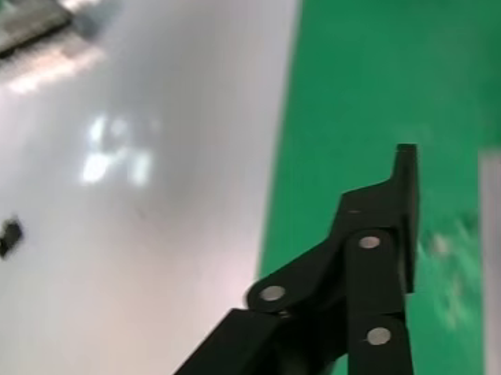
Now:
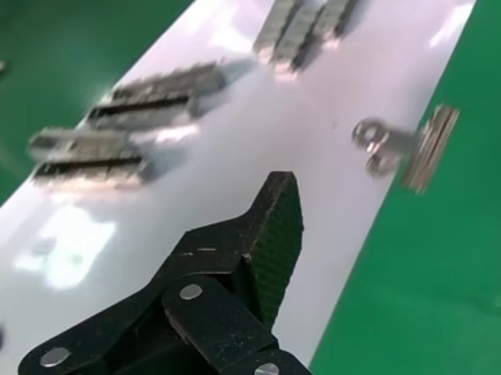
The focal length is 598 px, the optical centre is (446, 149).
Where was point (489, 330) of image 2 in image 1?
[460, 31]
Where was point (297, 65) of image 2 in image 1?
out of view
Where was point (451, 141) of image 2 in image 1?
out of view
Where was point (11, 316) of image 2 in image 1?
[19, 207]
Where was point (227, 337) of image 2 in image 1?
on the gripper
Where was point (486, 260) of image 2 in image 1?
out of view
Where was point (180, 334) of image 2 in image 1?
on the gripper
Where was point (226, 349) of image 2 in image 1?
on the gripper
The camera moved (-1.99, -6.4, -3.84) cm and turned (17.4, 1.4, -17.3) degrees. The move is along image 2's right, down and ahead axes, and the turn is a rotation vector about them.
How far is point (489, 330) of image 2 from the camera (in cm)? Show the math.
Match in image 1: (460, 31)
Lens distortion: small
With the camera's turn undone = (460, 31) rotated by (-17.4, -1.4, 17.3) degrees = (452, 219)
Parallax in y = 219 - 330 = -111 px
Pixels from centre = 219 - 149 = 70 px
Depth = (focal length * move down - pixels from centre * move ahead) / parallax = (598 * (-6.4) - 70 * (-3.84)) / (-111) = (-3827.2 - (-268.8)) / (-111) = -3558.4 / (-111) = 32.1 cm
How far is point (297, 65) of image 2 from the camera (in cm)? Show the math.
Match in image 1: out of view, so can't triangulate
Depth by eye: about 67.8 cm
